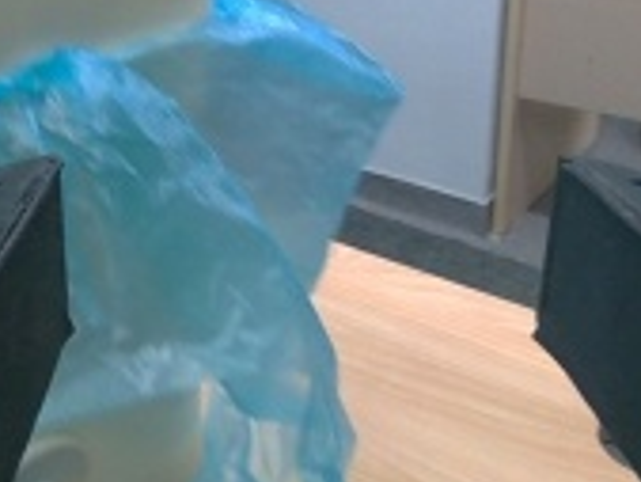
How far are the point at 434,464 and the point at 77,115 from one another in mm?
373

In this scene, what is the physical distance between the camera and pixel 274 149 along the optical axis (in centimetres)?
19.0

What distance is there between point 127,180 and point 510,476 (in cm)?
37.3

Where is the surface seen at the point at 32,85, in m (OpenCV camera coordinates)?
(-0.053, -0.029, 0.146)

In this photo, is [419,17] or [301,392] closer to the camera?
[301,392]

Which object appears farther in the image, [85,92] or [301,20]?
[301,20]

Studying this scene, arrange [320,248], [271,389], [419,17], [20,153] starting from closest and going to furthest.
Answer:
[20,153] → [271,389] → [320,248] → [419,17]

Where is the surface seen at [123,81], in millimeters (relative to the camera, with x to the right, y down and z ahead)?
(-38, -30, 152)

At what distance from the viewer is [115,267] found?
0.148m

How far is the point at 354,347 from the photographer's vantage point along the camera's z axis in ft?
1.838

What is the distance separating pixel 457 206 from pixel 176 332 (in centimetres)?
169.2

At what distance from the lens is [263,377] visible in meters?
0.170

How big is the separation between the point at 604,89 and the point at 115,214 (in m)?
1.531

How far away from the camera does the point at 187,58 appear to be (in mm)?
172

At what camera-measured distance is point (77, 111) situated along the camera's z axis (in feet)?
0.479

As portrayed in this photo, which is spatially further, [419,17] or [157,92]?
[419,17]

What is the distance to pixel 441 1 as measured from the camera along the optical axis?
63.56 inches

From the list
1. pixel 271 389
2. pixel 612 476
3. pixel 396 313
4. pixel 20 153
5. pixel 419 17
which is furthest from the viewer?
pixel 419 17

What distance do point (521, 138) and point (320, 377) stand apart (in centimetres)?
162.2

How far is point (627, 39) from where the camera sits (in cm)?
147.5

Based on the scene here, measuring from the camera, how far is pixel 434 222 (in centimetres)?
185.1

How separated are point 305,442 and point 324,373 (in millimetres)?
21

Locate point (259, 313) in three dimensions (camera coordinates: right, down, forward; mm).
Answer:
(-13, 14, 167)
